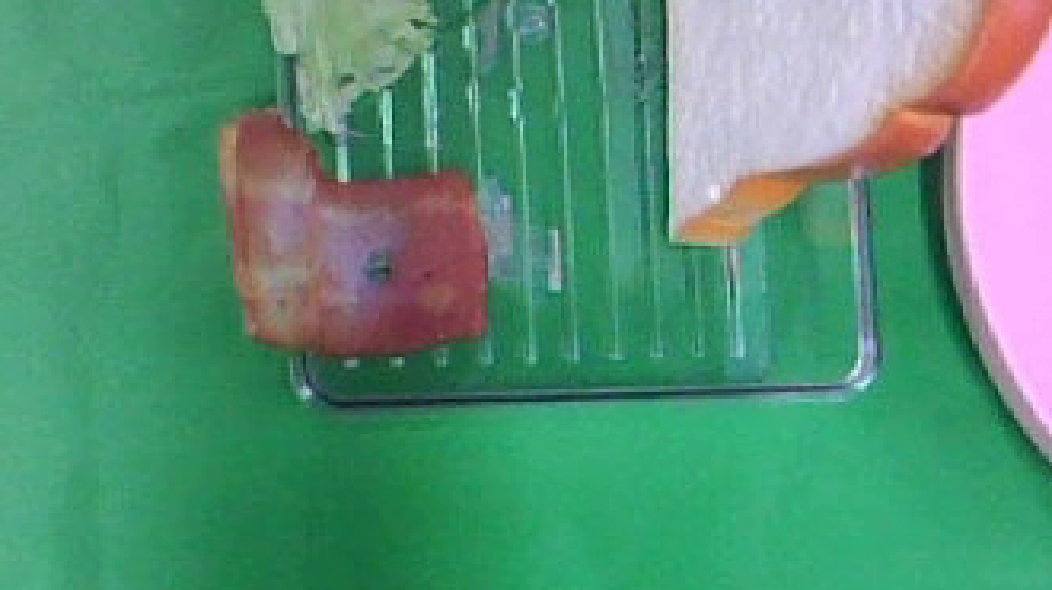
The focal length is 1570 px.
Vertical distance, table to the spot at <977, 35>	12 cm
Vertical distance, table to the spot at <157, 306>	0 cm
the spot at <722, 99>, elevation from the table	3 cm
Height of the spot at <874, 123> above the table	9 cm
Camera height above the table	38 cm
